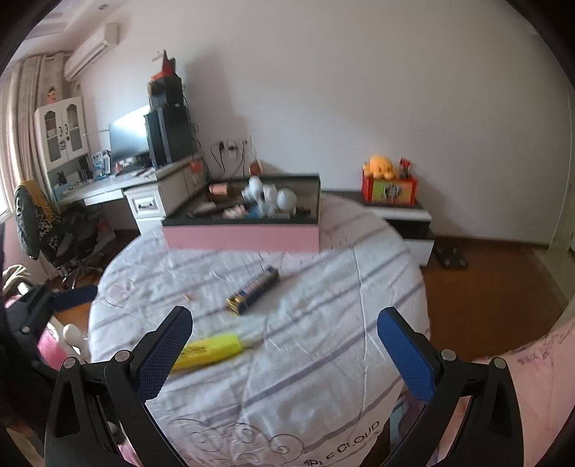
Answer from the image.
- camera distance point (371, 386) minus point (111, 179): -1.10 metres
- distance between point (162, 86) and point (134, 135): 0.50 metres
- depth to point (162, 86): 0.91 metres
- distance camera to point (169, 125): 1.04 metres
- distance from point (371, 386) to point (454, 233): 1.82 metres
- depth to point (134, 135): 1.22 metres
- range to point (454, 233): 1.40 metres
